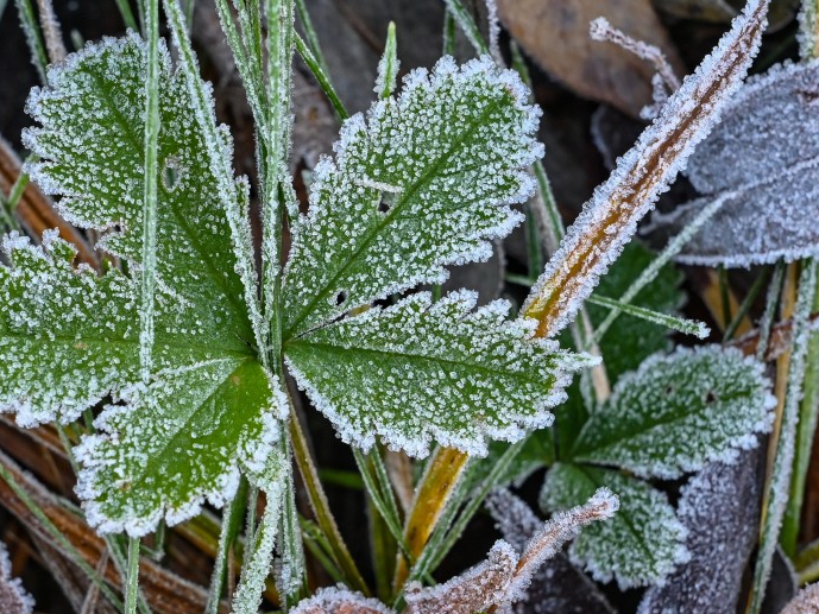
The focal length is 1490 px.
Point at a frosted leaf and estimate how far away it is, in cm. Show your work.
Position in the image: (115, 176)
Opposite edges: (68, 57), (253, 342)
Size in the image = √((253 − 68)² + (342 − 57)²) = 340 px
Physical size ≈ 3.8 cm
Distance from the camera = focal length × physical size / size in the image = 1490 × 3.8 / 340 = 16.7 cm
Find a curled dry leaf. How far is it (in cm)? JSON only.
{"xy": [800, 165], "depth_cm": 18.6}
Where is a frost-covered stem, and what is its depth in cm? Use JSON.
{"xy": [779, 445], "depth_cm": 18.8}
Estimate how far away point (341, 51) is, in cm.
21.5
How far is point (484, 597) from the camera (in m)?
0.169
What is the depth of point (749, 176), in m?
0.189
